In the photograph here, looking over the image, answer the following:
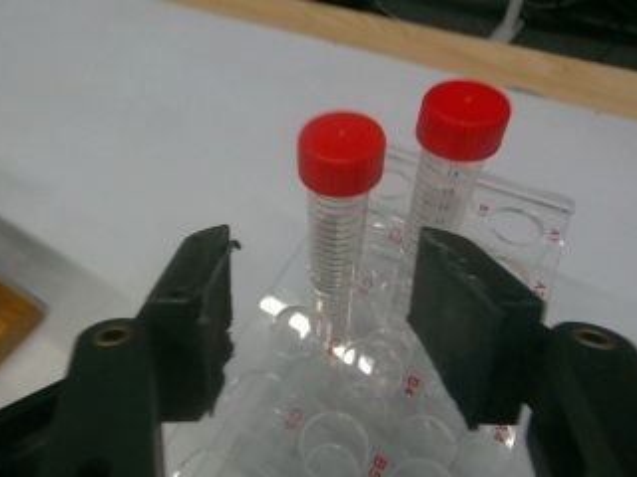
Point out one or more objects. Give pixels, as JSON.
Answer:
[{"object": "clear plastic rack", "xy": [518, 221]}]

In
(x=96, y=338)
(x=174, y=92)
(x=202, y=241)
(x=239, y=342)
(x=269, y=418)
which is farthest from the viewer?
(x=174, y=92)

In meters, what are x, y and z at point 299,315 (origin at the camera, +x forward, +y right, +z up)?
(0.139, -0.006, -0.024)

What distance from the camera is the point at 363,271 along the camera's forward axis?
14.6 cm

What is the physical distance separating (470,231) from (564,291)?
0.095 m

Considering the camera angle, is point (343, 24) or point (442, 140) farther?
point (343, 24)

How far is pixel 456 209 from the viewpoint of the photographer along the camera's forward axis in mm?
128

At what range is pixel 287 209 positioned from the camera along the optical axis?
0.255m

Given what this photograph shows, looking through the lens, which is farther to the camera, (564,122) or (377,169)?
(564,122)

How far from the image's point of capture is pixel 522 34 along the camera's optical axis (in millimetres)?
1551

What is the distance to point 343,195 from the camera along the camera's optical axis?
0.105 meters

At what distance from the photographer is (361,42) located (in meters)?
0.405

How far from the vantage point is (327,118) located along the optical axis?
0.344 feet

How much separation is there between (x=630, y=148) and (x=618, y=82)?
0.108 m

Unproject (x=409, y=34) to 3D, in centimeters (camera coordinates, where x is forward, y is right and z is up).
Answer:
(41.2, 8.4, 19.1)

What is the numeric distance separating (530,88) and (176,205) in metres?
0.290

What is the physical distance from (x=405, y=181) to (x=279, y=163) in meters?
0.123

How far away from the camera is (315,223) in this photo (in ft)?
0.383
